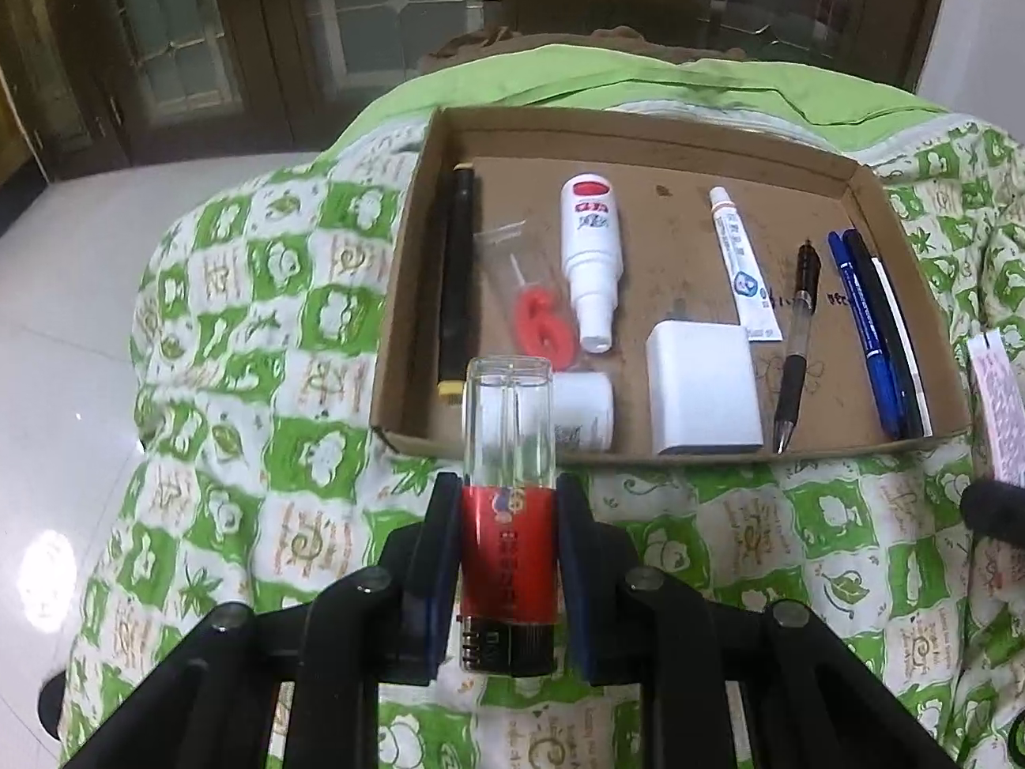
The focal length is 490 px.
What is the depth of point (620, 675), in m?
0.065
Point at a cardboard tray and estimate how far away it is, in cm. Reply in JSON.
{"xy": [908, 268], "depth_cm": 22.4}
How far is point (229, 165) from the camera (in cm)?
125.5
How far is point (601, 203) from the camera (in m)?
0.231
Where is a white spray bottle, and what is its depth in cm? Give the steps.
Position in the image: (589, 261)
Edge pixels: (562, 266), (622, 261)
Apparent size = sqrt((622 - 562)^2 + (266 - 261)^2) = 60 px
Real size: about 2.8 cm
Depth = focal length * real size / apparent size = 490 * 2.8 / 60 = 22.9 cm
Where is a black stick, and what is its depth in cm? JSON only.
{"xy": [457, 284], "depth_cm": 23.2}
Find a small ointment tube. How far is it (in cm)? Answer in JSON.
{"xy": [741, 268], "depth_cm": 23.9}
